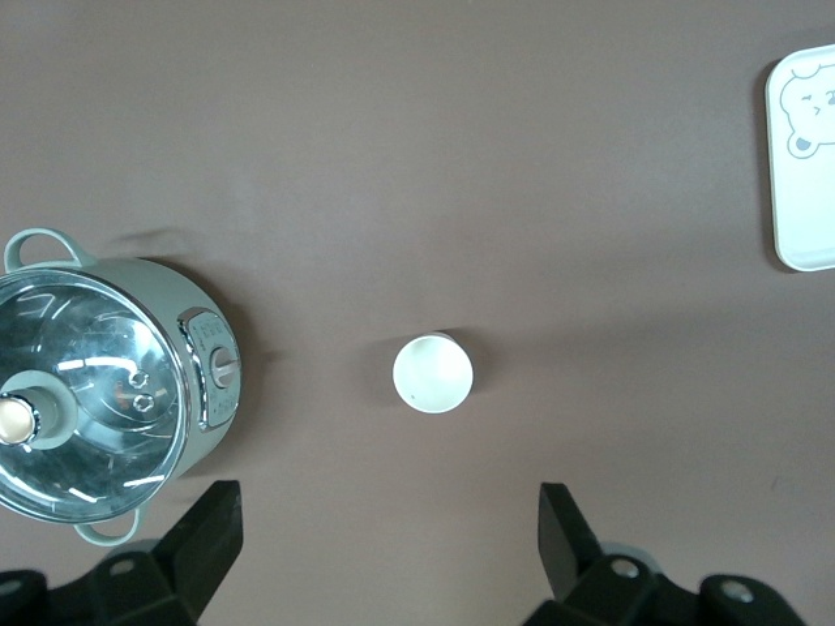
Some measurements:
1. Tell me whether the jaws would still fall short of the cup once pushed 64 cm along their axis. Yes or no?
no
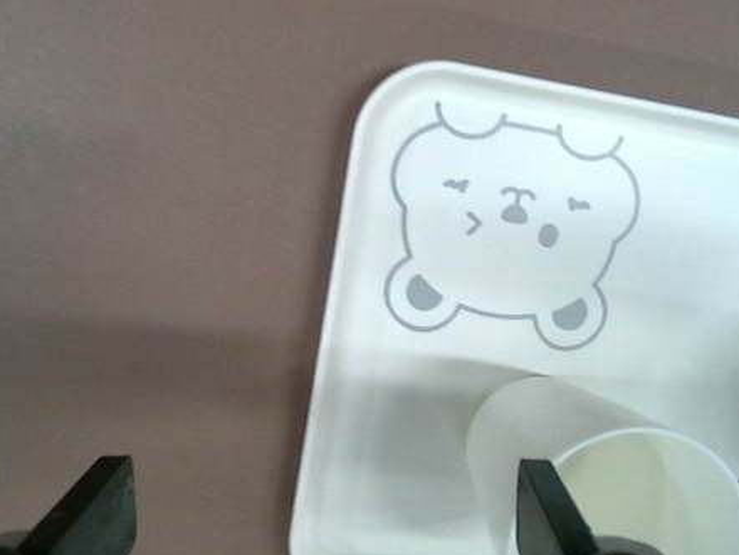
2. Tell me whether the jaws would still fall short of the tray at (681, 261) once pushed 8 cm along their axis. Yes or no?
yes
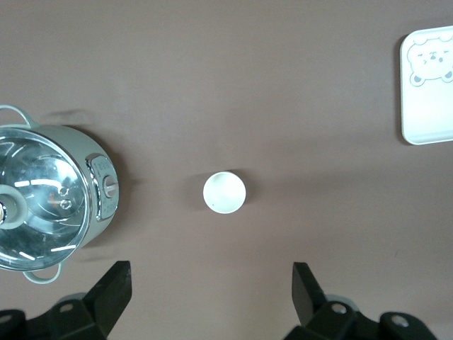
3. Tell me whether the jaws would still fall short of the pot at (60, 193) once pushed 20 cm along their axis. Yes or no?
yes
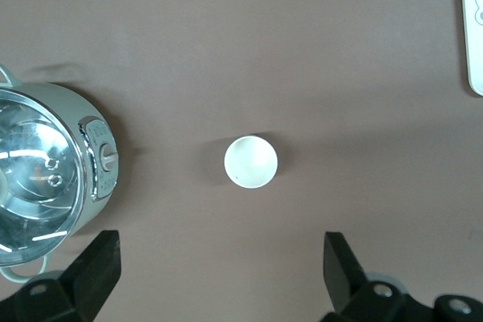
4. Tell me whether the jaws would still fall short of the pot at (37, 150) once pushed 48 cm along their axis. Yes or no?
no
